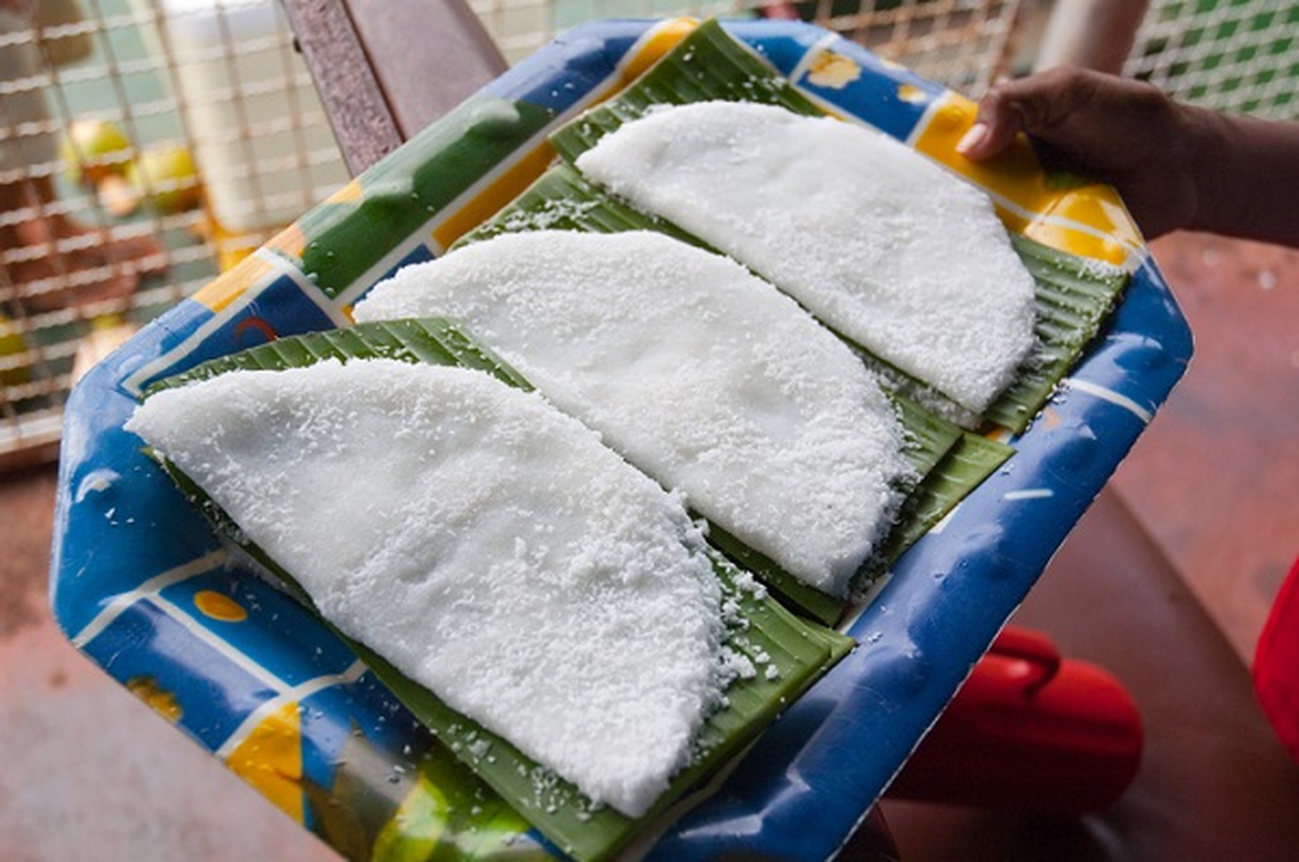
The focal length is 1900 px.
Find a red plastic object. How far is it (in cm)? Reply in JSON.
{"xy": [1029, 735], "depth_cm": 70.9}
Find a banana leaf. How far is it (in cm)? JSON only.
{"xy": [758, 83], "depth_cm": 70.6}
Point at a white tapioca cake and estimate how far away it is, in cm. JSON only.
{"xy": [475, 555], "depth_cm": 54.8}
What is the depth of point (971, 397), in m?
0.62
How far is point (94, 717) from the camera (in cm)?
82.1
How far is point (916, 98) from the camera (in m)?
0.70
